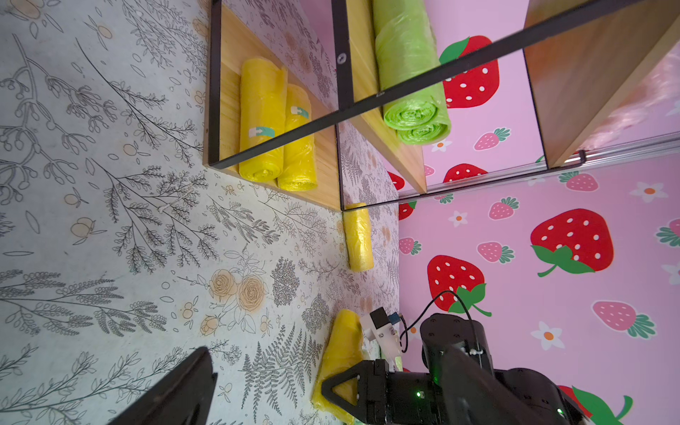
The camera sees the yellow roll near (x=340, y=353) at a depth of 37 centimetres.
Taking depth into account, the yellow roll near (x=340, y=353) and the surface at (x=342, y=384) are 4 centimetres apart.
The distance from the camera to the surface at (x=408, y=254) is 87 centimetres.
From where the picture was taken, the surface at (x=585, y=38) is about 20 centimetres away.
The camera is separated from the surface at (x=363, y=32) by 20 centimetres.
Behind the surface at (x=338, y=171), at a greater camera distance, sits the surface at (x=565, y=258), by 15 centimetres.
